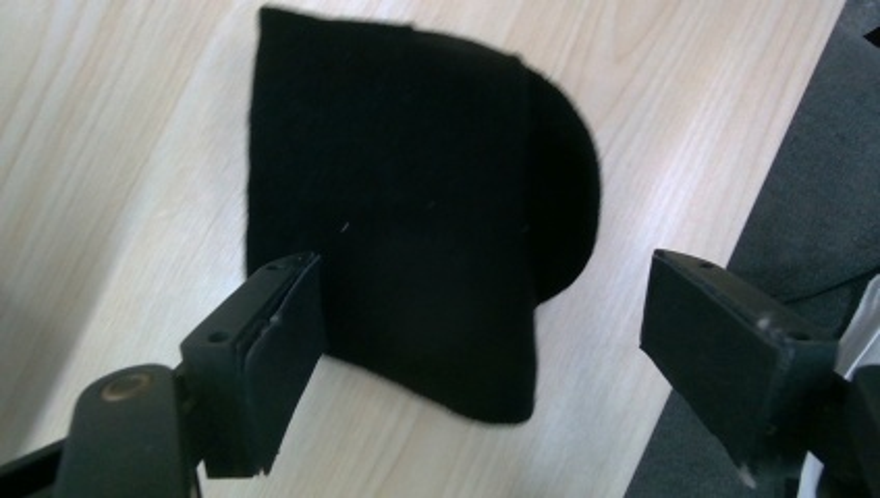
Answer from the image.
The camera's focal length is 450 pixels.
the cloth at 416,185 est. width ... 11cm
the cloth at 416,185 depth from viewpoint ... 13cm
